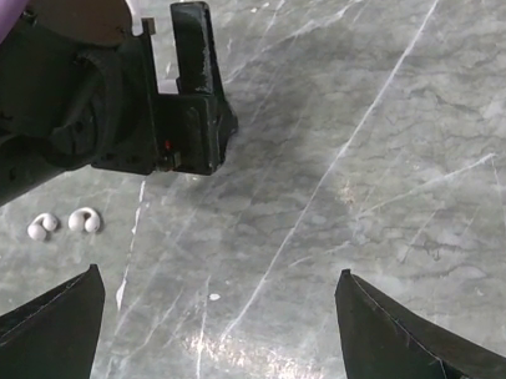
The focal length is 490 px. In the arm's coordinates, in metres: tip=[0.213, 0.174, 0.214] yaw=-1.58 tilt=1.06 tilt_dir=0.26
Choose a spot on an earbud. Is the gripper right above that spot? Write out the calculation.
Earbud: at (44, 225)
Going straight down, the gripper lands at: (359, 285)
Offset right in the image ≈ -0.274 m
Offset up in the image ≈ 0.052 m
Image right, in the arm's axes = (cos(yaw), sin(yaw)) = (cos(-1.58), sin(-1.58)) = (-0.009, -1.000)
Image up, in the arm's axes = (-sin(yaw), cos(yaw)) = (1.000, -0.009)
Move = offset right × image right + offset up × image up = -0.274 × (-0.009, -1.000) + 0.052 × (1.000, -0.009) = (0.054, 0.274) m
Goal = tip + move = (0.213, 0.174) + (0.054, 0.274) = (0.267, 0.448) m
Distance to move = √(0.054² + 0.274²) = 0.279 m
Lined up (within 0.02 m)? 0.279 ≥ 0.02, so no
